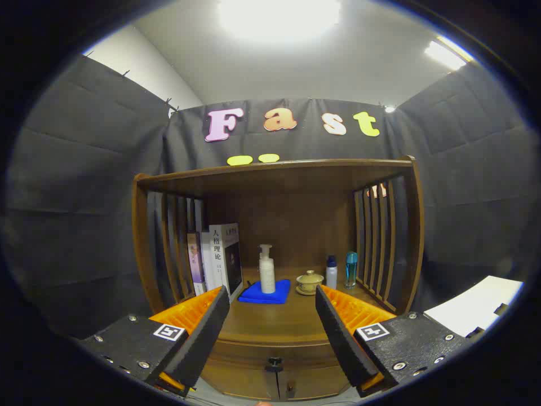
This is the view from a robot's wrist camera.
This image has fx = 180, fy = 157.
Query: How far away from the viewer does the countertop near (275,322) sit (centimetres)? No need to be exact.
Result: About 34 centimetres.
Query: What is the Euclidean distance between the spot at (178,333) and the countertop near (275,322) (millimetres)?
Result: About 379 millimetres.
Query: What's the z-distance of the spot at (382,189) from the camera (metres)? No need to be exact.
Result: About 0.40 metres.
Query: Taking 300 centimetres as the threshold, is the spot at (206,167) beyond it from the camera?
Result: No.
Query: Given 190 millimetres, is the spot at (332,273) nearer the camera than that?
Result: No.
